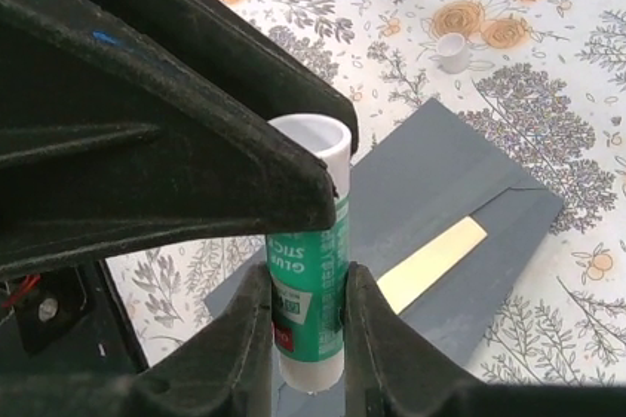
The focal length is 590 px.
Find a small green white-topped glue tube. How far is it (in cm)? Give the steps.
Location: (307, 260)
Edge pixels: (267, 252), (347, 254)
Size in the image = sqrt((347 - 267)^2 + (254 - 252)^2) = 80 px
Actual size: about 1.8 cm
Depth = focal length * actual size / size in the image = 590 * 1.8 / 80 = 13.3 cm
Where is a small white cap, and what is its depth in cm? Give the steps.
Location: (453, 45)
Edge pixels: (448, 34), (458, 71)
Size in the image = sqrt((458 - 448)^2 + (71 - 34)^2) = 38 px
Actual size: about 2.7 cm
Depth = focal length * actual size / size in the image = 590 * 2.7 / 38 = 41.9 cm
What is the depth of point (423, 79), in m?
0.426
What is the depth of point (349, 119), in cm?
12.6
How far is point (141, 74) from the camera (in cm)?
9.5
